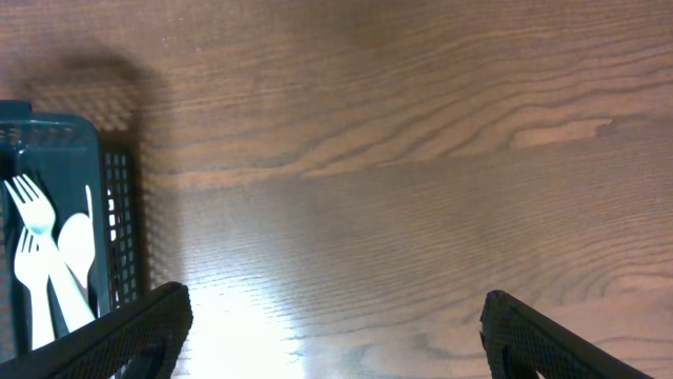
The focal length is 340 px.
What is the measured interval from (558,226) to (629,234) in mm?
87

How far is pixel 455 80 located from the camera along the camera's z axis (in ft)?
1.154

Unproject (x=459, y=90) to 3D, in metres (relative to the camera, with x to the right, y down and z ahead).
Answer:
(0.130, -0.101, 0.352)

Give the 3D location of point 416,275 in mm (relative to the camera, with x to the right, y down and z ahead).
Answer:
(87, 91, 355)

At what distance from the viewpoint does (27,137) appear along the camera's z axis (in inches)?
10.81

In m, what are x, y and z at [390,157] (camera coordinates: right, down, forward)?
(0.058, -0.031, 0.347)

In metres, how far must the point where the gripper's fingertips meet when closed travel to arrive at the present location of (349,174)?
0.254

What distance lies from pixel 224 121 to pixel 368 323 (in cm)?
24.9

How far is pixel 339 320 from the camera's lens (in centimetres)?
34.8

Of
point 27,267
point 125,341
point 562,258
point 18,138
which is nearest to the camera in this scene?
point 125,341

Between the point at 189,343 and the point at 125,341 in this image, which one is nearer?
the point at 125,341

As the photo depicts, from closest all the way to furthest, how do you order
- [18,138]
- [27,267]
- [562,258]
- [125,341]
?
[125,341] → [18,138] → [27,267] → [562,258]

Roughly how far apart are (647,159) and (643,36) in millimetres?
135

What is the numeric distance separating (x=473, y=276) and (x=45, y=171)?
430 millimetres

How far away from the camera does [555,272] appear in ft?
1.219

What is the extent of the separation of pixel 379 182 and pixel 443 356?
0.650 ft

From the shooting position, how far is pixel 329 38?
336mm

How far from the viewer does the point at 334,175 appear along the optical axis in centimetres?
34.2

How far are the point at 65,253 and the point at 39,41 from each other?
195mm

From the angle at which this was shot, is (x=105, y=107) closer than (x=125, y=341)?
No

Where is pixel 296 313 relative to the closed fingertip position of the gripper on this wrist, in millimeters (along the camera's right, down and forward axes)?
(-37, 91, 248)

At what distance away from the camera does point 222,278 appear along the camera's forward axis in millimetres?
334

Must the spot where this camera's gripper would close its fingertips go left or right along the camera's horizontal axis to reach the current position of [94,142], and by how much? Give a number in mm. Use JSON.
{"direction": "left", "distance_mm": 169}

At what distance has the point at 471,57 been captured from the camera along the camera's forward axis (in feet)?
1.156

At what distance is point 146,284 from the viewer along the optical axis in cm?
32.7

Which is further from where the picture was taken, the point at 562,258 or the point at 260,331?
the point at 562,258

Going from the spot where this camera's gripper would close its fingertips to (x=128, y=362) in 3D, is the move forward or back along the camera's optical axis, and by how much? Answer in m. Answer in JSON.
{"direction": "back", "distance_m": 0.024}
